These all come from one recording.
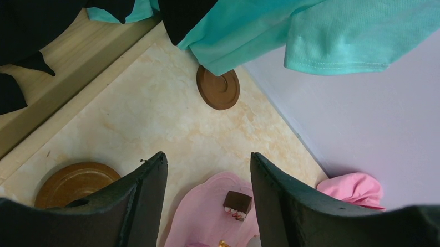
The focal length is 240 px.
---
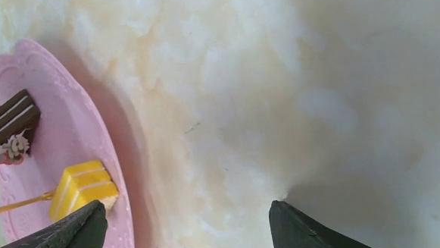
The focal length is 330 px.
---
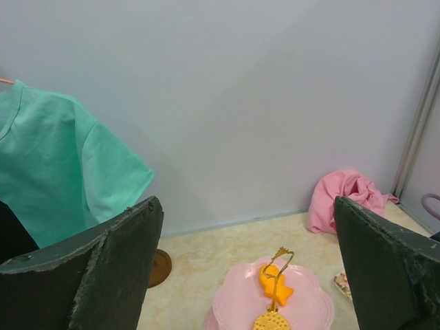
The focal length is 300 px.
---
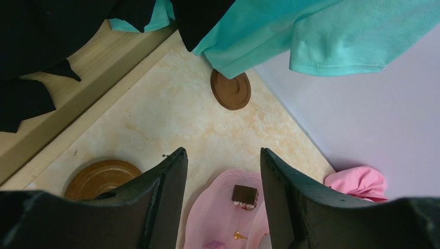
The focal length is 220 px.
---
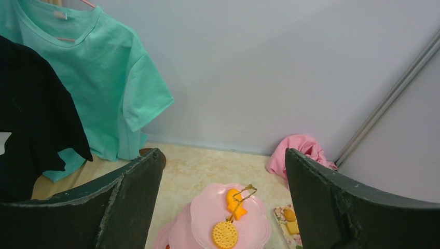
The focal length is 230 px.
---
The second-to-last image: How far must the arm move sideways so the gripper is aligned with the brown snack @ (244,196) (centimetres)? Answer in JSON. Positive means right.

{"right_cm": 4.2}

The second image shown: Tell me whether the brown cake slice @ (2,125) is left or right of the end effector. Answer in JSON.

{"value": "left"}

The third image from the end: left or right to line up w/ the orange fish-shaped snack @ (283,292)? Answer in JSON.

{"value": "right"}

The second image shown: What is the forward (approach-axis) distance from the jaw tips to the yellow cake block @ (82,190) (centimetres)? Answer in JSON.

{"value_cm": 4.7}

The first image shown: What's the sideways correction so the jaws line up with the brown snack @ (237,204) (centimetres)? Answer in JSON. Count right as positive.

{"right_cm": 5.3}

